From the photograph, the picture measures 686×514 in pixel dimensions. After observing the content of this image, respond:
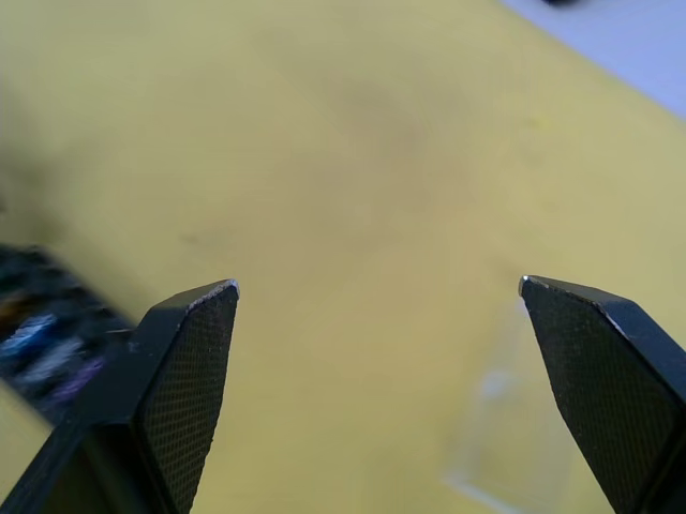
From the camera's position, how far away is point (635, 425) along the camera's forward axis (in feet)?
0.207

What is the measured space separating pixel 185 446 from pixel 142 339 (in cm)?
1.9

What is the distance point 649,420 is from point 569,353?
2.2 cm

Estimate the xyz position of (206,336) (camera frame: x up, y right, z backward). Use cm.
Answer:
(-1.6, -2.6, -8.1)

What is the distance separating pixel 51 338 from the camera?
18.1cm

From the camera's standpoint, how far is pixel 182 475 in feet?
0.220

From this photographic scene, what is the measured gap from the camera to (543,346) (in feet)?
0.306

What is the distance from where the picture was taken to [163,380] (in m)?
0.061

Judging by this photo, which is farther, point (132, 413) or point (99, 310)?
point (99, 310)

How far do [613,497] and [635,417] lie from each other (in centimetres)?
1.7

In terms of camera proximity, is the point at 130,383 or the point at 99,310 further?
the point at 99,310

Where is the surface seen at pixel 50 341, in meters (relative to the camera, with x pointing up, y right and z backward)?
(-0.039, -0.127, -0.181)

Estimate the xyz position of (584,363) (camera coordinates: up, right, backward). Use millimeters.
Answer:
(-20, 44, -76)

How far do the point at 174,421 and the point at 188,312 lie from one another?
0.018 metres

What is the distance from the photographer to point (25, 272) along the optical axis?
18.9 cm

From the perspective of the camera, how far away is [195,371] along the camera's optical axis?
0.074 meters

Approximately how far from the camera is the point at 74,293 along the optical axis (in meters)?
0.190

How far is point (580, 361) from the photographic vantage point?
77mm

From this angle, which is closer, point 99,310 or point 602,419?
point 602,419

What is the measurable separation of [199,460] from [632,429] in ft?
0.238
